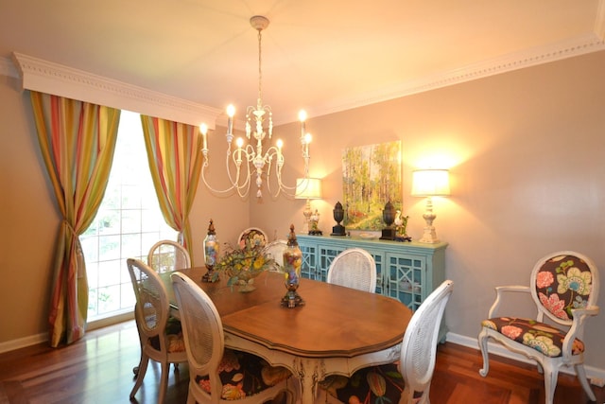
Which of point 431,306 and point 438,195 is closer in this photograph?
point 431,306

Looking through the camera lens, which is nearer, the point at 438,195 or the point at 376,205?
the point at 438,195

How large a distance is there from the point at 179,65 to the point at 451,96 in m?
2.65

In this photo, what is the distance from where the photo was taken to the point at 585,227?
2.43 metres

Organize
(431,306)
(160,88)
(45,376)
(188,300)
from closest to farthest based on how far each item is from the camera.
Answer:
1. (431,306)
2. (188,300)
3. (45,376)
4. (160,88)

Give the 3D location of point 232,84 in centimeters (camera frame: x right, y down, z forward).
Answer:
(-76, -127, 335)

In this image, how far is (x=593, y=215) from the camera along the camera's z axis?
2.40m

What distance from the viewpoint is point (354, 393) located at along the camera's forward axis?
4.80 ft

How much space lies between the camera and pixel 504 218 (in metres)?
2.79

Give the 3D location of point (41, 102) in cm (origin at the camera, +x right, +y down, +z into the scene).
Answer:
(-251, -95, 297)

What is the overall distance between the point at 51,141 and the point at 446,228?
3.99m

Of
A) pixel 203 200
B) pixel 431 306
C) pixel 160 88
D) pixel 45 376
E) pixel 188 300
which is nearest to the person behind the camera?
pixel 431 306

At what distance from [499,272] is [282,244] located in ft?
6.58

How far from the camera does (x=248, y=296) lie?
2084 mm

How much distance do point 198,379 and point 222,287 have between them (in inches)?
27.5

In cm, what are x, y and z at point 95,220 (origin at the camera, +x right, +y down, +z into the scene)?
(-233, 21, 347)

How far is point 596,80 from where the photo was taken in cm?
240

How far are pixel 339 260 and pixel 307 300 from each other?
621 millimetres

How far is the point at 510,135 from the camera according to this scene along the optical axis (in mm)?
2748

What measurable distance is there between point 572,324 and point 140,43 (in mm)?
3776

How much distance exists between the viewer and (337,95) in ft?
12.1

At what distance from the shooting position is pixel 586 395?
2176 mm

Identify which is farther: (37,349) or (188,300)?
(37,349)
